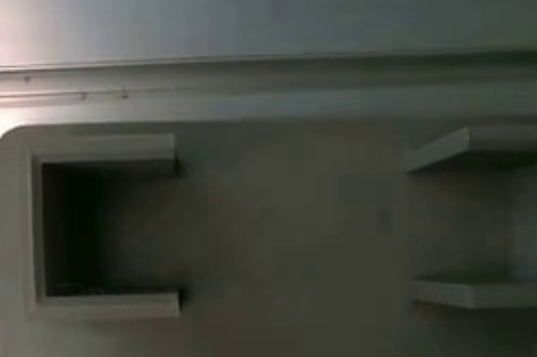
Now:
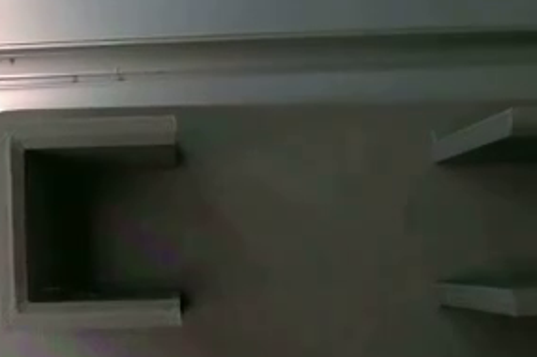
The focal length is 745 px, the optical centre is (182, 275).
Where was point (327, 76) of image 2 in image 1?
[311, 94]
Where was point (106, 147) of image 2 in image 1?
[114, 161]
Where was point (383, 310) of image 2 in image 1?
[362, 305]
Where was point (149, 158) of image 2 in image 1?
[151, 170]
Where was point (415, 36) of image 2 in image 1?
[391, 58]
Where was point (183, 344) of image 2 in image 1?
[181, 335]
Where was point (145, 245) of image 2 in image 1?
[148, 246]
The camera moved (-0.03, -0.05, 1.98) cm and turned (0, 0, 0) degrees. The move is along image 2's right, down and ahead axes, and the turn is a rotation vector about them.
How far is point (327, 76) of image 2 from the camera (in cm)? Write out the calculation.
In image 1: (311, 94)
Lens distortion: small
With the camera's turn undone = (311, 94) rotated by (0, 0, 0) degrees = (311, 94)
Disparity in y = 94 - 76 = 18 px
Pixels from centre = 94 - 275 = -181 px
Depth = (focal length · move down - pixels from centre · move ahead) / disparity = (745 · (-0.05) - (-181) · 1.98) / 18 = (-37.25 - (-358.38)) / 18 = 321.13 / 18 = 17.8 cm
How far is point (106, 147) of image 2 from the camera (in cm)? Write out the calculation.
In image 1: (114, 161)
Lens distortion: small
With the camera's turn undone = (114, 161) rotated by (0, 0, 0) degrees = (114, 161)
Disparity in y = 161 - 147 = 14 px
Pixels from centre = 161 - 275 = -114 px
Depth = (focal length · move down - pixels from centre · move ahead) / disparity = (745 · (-0.05) - (-114) · 1.98) / 14 = (-37.25 - (-225.72)) / 14 = 188.47 / 14 = 13.5 cm
